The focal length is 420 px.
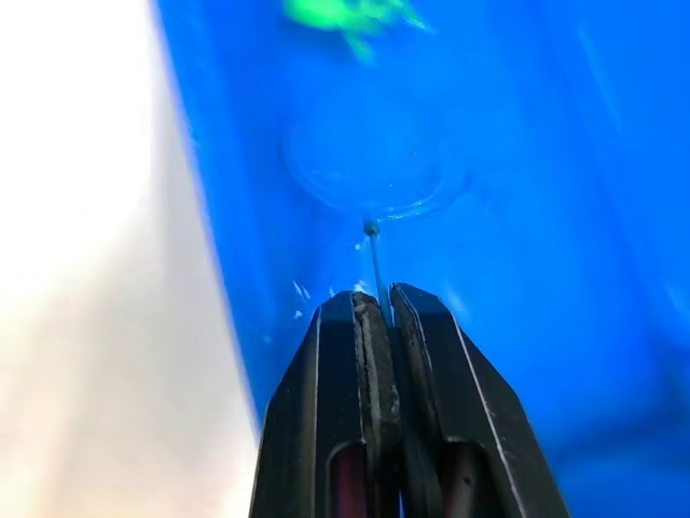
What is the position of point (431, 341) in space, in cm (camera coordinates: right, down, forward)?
(1.4, 1.3, 6.7)

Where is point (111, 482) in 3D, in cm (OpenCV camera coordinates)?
(-8.1, 7.8, 14.6)

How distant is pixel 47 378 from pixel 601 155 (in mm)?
231

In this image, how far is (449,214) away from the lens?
0.162m

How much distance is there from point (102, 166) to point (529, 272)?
6.89 inches

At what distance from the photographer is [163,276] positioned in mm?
164

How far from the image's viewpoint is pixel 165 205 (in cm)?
16.9

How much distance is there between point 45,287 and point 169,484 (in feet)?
0.279

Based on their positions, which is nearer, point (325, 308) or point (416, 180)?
point (325, 308)

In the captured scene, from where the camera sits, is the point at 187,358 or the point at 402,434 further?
the point at 187,358

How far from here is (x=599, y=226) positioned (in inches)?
6.77

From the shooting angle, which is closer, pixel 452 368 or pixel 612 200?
pixel 452 368

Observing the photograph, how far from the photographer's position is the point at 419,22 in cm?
16.9

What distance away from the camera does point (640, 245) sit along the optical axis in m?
0.170

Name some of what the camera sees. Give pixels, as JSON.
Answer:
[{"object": "small hand net", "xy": [377, 172]}]

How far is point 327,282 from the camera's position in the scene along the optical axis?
14.1cm

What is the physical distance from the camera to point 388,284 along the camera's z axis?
0.482 feet

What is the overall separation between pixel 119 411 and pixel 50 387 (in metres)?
0.025
